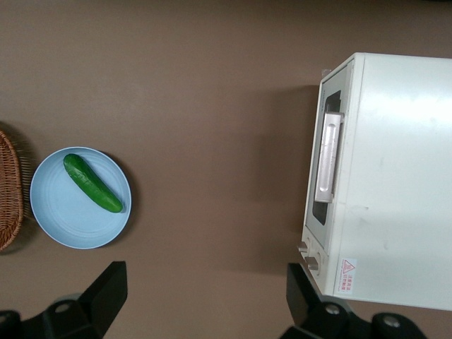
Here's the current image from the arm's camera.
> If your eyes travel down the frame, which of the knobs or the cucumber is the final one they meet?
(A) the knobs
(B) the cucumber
(A) the knobs
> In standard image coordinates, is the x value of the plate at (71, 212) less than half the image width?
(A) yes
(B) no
(A) yes
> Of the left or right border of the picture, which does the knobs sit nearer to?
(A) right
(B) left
(A) right
